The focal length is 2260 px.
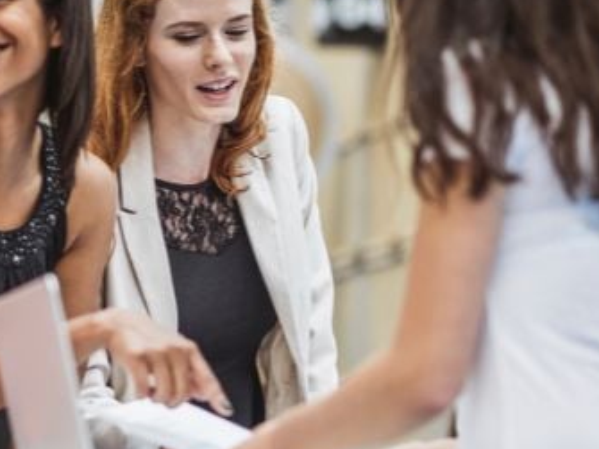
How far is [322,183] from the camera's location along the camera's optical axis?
11973mm

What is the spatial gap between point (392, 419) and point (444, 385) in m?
0.07

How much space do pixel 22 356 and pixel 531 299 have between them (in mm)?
491

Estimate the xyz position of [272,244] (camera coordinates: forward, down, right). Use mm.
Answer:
(3554, 31, -42)

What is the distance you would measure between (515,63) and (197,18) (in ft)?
5.11

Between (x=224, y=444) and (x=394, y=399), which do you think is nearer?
(x=394, y=399)

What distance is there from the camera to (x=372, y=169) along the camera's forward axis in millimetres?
11978

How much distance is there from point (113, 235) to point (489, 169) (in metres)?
1.24

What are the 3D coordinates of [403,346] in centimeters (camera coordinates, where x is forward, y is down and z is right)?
(211, 11, 10)

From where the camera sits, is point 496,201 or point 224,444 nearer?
point 496,201

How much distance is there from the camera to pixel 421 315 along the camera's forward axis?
82.5 inches

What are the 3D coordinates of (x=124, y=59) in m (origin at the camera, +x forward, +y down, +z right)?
(3.65, -0.27, -0.28)

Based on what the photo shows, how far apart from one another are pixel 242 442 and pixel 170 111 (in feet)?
4.43

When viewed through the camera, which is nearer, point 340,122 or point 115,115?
point 115,115

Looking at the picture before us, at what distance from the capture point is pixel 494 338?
211cm

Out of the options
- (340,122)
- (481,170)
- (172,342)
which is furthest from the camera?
(340,122)

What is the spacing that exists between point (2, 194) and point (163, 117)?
65 centimetres

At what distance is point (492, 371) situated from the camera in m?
2.11

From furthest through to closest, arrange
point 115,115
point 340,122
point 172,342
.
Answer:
1. point 340,122
2. point 115,115
3. point 172,342

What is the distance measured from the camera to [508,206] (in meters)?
2.11

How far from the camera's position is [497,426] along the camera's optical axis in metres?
2.11

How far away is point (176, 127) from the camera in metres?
3.61

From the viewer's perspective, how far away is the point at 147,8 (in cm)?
367
